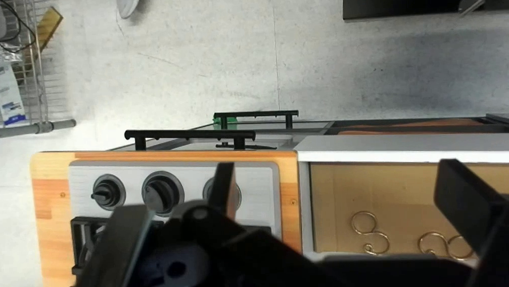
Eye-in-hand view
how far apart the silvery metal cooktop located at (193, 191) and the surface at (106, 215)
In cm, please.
14.5 cm
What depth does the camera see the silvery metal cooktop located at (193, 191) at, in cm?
55.0 cm
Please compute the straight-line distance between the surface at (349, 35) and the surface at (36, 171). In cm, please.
79.7 cm
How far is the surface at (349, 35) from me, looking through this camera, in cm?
100.3 cm
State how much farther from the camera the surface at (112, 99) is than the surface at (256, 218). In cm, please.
74.2 cm
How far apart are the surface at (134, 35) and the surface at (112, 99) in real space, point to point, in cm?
22.4 cm
